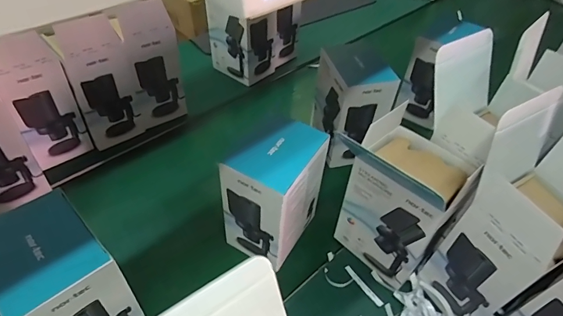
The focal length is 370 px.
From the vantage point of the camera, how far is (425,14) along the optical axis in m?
1.536

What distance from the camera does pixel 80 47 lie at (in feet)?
2.293

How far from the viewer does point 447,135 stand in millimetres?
588

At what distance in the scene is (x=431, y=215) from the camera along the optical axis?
0.518m

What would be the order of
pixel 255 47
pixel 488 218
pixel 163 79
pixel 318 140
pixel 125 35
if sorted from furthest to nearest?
1. pixel 255 47
2. pixel 163 79
3. pixel 125 35
4. pixel 318 140
5. pixel 488 218

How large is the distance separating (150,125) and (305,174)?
505mm

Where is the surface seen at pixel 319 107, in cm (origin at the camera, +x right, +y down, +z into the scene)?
(8.9, -11.9, 86.6)

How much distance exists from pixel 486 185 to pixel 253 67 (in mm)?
707

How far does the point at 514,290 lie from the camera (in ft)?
1.624

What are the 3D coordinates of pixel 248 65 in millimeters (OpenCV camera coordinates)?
(-91, -251, 1009)

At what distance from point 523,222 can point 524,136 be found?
16.7cm

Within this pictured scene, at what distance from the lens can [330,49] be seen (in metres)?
1.550

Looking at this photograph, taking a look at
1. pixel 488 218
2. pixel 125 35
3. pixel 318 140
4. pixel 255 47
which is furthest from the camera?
pixel 255 47

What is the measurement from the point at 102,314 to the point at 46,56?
0.478 metres

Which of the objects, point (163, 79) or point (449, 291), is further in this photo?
point (163, 79)

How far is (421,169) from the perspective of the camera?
0.579m

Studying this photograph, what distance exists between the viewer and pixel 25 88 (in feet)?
2.229

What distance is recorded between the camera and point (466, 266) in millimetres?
557

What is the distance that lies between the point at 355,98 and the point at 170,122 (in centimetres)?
48.6

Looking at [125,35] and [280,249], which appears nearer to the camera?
[280,249]

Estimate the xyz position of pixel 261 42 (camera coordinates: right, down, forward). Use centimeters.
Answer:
(-5.4, -31.1, 100.1)

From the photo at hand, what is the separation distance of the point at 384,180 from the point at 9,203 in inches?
27.51

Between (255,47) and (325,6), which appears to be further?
(325,6)
